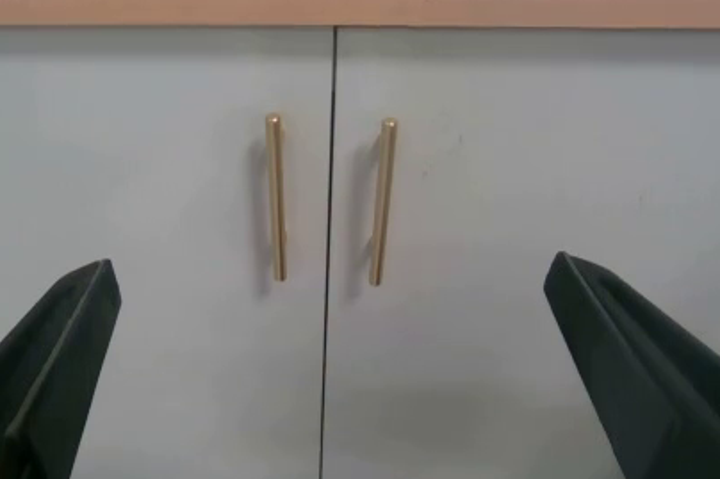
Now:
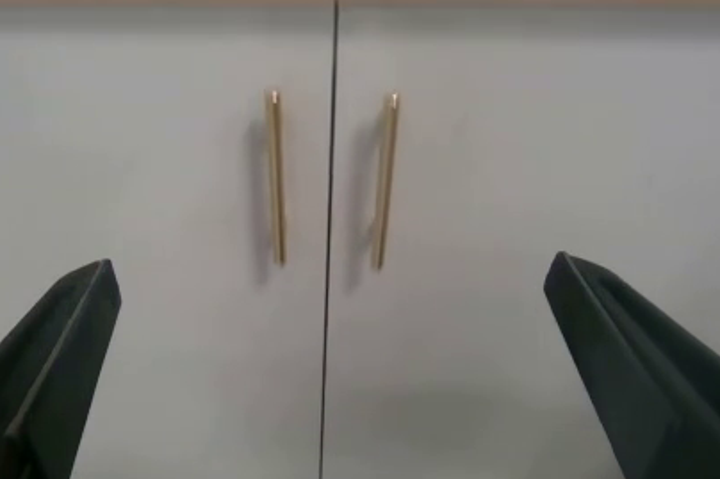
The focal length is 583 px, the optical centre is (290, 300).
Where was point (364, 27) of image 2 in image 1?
[363, 55]
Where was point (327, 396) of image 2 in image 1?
[325, 404]
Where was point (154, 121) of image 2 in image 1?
[156, 141]
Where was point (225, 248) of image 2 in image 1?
[226, 262]
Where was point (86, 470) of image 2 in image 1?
[85, 475]
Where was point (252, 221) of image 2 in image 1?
[252, 237]
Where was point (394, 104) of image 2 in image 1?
[391, 130]
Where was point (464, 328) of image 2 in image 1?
[460, 340]
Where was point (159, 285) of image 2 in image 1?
[161, 298]
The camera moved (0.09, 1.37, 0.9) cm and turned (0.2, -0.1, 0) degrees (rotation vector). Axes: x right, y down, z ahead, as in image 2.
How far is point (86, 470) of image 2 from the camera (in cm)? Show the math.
Same point in image 1: (85, 475)
Lens distortion: small
With the camera's turn undone = (85, 475) rotated by (-0.2, 0.1, 0) degrees = (86, 477)
Parallax in y = 477 - 470 = 7 px, too small to triangulate
Estimated depth ≈ 75.2 cm
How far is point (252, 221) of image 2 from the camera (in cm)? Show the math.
Same point in image 1: (252, 237)
Lens distortion: small
With the camera's turn undone = (252, 237) rotated by (-0.2, 0.1, 0) degrees = (253, 239)
Parallax in y = 239 - 221 = 18 px
Pixels from centre = 239 - 300 = -61 px
Depth = (focal length · move down - pixels from centre · move ahead) / parallax = (583 · 1.37 - (-61) · 0.9) / 18 = (798.71 - (-54.9)) / 18 = 853.61 / 18 = 47.4 cm
